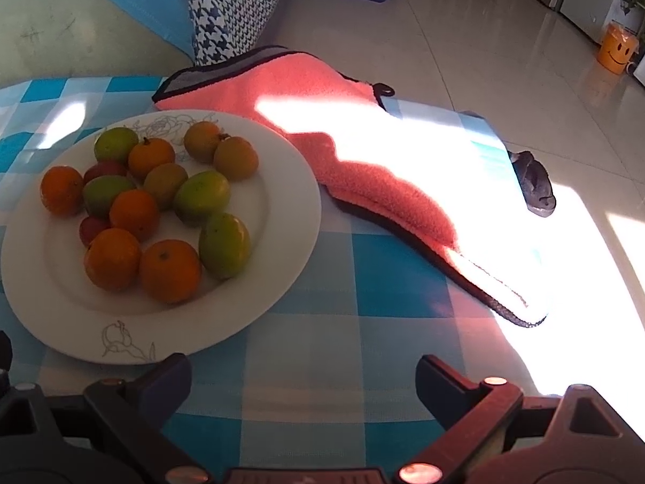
**Using depth, how far is the pink towel located at (402,170) from the orange located at (114,255)? Measure in cm.**
17.7 cm

**Using depth, how far is the plate located at (87,322) from the green fruit located at (223,240)? Measure in cm.**
8.2 cm

**the green fruit located at (223,240), width
Measure in cm.**
2.7 cm

